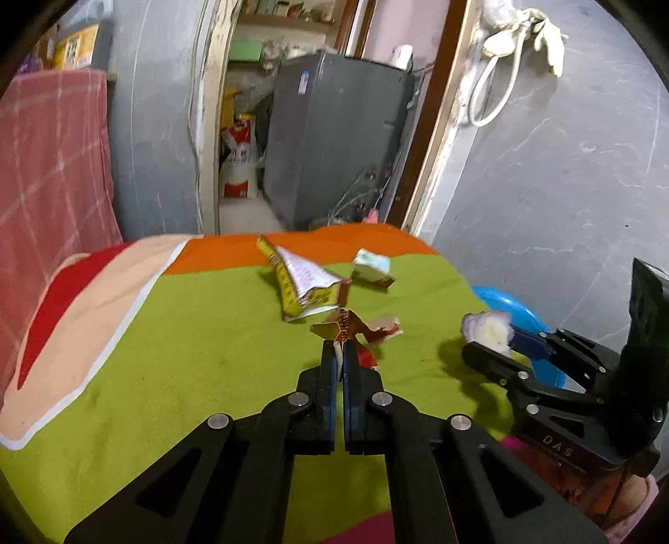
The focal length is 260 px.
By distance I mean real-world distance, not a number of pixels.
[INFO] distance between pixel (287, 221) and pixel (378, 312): 102.7 cm
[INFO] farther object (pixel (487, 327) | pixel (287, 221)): pixel (287, 221)
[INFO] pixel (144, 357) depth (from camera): 13.6 cm
